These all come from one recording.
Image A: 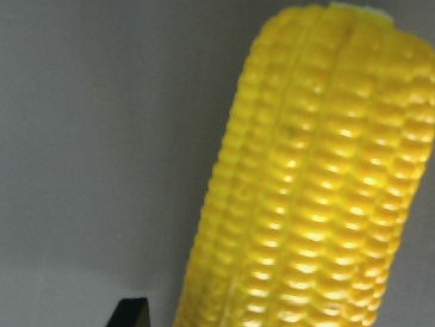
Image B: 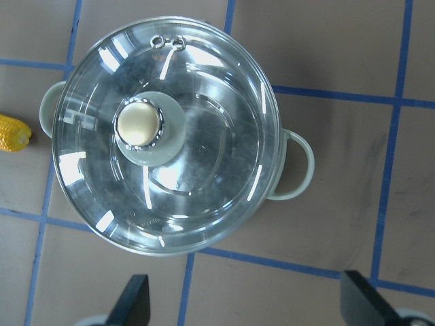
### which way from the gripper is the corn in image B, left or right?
left

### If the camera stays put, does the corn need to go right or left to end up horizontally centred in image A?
left

